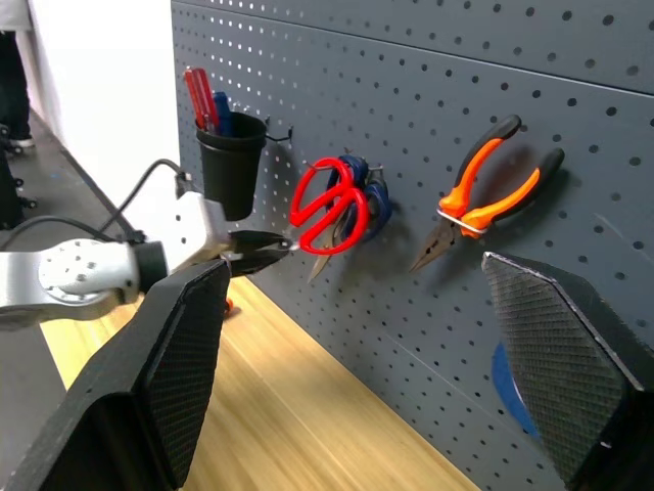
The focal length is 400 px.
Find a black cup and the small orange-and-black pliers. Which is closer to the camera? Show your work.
Black cup: at (230, 158), depth ≈ 45.7 cm
Small orange-and-black pliers: at (471, 224), depth ≈ 32.0 cm
Comparison: 32.0 < 45.7
Closer to the camera: small orange-and-black pliers
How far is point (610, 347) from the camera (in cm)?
6.3
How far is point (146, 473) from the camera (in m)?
0.065
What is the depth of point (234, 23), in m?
0.522
